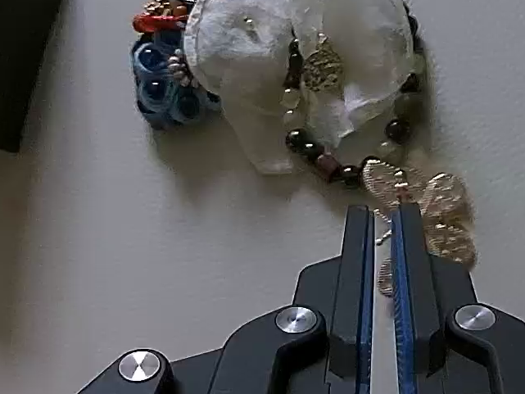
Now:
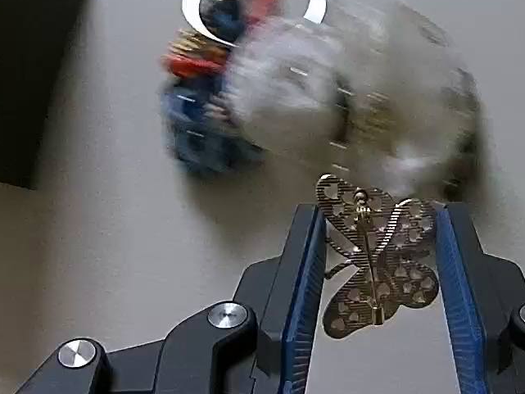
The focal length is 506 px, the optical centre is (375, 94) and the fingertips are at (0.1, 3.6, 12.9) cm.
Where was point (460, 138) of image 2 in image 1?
[404, 79]
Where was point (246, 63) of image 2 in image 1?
[200, 14]
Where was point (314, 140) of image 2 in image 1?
[266, 87]
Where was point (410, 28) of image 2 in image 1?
out of view
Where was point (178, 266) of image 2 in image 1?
[142, 218]
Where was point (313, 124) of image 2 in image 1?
[263, 71]
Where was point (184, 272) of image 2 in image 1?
[148, 224]
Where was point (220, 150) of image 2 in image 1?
[179, 100]
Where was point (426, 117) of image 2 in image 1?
[369, 58]
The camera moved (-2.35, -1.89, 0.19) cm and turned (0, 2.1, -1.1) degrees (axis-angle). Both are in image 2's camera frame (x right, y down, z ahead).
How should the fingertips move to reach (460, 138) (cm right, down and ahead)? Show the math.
Match in image 1: (404, 79)
Lens distortion: small
Corrected for the turn = (404, 79) rotated by (0, -2.1, 1.1) degrees = (386, 79)
Disparity in x = 386 - 460 = -74 px
Pixels from centre = 386 - 375 = 11 px
Depth = (focal length * move right - pixels from centre * move ahead) / disparity = (506 * (-2.35) - 11 * 0.19) / (-74) = (-1189.1 - 2.09) / (-74) = -1191.19 / (-74) = 16.1 cm
Right of the camera = (x - centre x) * depth / focal length = (460 - 375) * 16.1 / 506 = 2.7 cm
Down from the camera = (y - centre y) * depth / focal length = (138 - 94) * 16.1 / 506 = 1.4 cm
From the fingertips = (right, down, depth) - fingertips = (2.7, 1.4, 16.1) - (0.1, 3.6, 12.9) = (2.6, -2.2, 3.2) cm
If I closed now, would that point be between the fingertips? no
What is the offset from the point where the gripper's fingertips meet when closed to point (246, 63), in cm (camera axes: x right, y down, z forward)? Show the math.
Match in image 1: (200, 14)
Lens distortion: too large to triangulate
Estimated depth: about 16.1 cm
Right of the camera = (x - centre x) * depth / focal length = (246 - 375) * 16.1 / 506 = -4.1 cm
Down from the camera = (y - centre y) * depth / focal length = (63 - 94) * 16.1 / 506 = -1.0 cm
From the fingertips = (right, down, depth) - fingertips = (-4.1, -1.0, 16.1) - (0.1, 3.6, 12.9) = (-4.2, -4.6, 3.2) cm
If I closed now, would that point be between the fingertips? no
